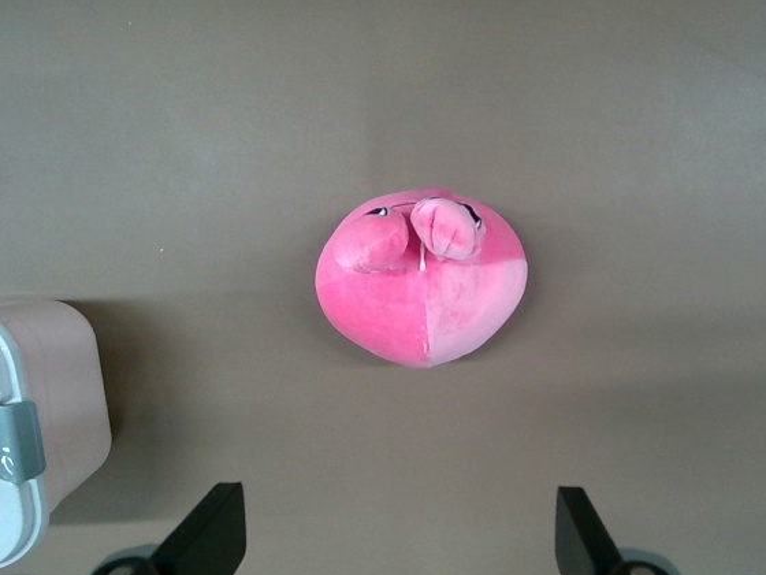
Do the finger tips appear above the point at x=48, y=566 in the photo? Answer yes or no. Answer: yes
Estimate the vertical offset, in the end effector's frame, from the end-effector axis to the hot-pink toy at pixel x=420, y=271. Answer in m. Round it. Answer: up 0.06
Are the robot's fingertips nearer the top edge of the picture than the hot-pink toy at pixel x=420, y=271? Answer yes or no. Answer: no
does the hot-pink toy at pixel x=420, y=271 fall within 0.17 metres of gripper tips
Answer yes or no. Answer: no
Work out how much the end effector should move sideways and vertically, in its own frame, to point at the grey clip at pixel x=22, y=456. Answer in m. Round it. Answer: left 0.32, down 0.09
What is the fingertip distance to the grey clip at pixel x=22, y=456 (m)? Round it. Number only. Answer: 0.42
